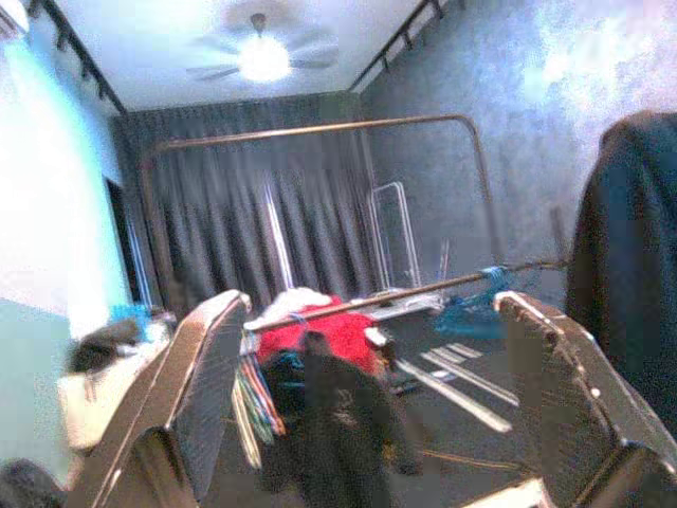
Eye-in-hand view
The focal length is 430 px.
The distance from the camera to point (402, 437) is 88.3 centimetres.
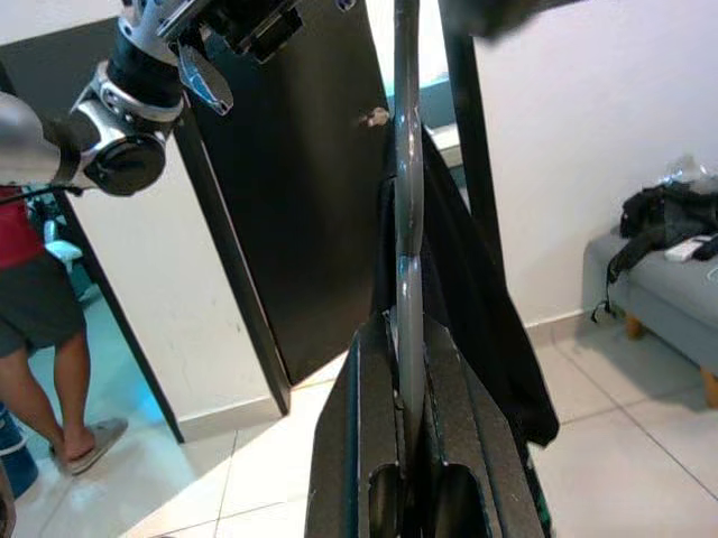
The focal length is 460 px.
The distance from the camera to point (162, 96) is 34.9 centimetres.
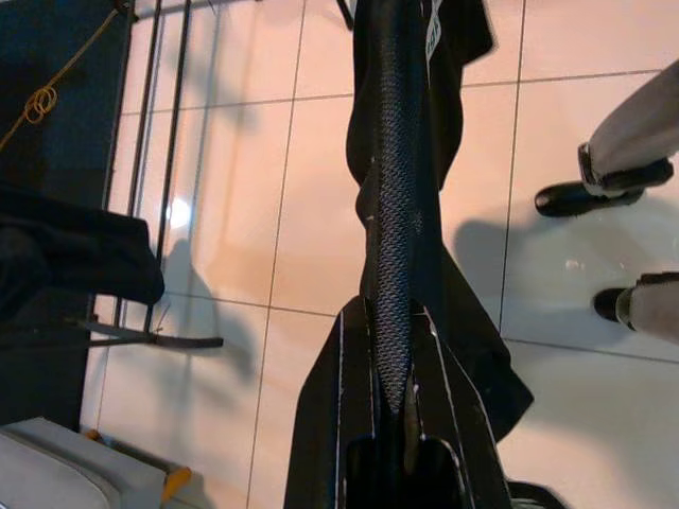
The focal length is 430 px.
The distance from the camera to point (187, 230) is 118.4 centimetres.
